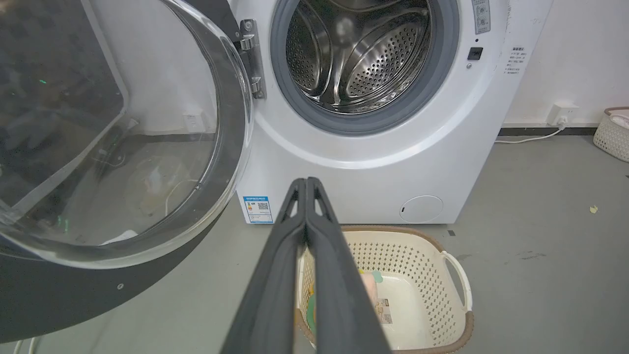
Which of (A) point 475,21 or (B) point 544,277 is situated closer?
(A) point 475,21

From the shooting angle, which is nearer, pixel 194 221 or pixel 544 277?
pixel 194 221

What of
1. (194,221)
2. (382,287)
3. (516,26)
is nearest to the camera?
(194,221)

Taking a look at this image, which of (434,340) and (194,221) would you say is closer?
(194,221)

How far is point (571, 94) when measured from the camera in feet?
3.087

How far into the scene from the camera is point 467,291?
0.386 metres

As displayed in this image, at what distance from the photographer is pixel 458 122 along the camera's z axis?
0.484 meters

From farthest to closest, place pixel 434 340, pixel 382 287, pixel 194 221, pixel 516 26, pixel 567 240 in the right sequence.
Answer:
pixel 567 240 > pixel 382 287 > pixel 434 340 > pixel 516 26 > pixel 194 221

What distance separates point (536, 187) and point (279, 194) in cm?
88.9

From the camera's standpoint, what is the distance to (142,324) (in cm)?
52.9

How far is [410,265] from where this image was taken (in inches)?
21.74

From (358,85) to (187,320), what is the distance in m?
0.823

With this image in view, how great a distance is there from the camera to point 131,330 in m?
0.519

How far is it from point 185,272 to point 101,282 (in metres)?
0.382

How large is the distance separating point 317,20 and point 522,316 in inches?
35.89

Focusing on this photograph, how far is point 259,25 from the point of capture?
413 mm

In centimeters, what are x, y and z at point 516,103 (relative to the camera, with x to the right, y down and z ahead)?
(86.6, -28.5, 98.1)

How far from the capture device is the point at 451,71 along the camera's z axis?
1.455ft

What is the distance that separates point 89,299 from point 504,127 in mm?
1400

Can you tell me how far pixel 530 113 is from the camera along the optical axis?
1006 millimetres

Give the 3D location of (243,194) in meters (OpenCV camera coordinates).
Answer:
(-0.179, 0.062, 0.629)

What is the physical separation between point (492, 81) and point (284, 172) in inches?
18.06

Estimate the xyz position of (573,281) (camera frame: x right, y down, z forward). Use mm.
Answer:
(643, 273, 546)
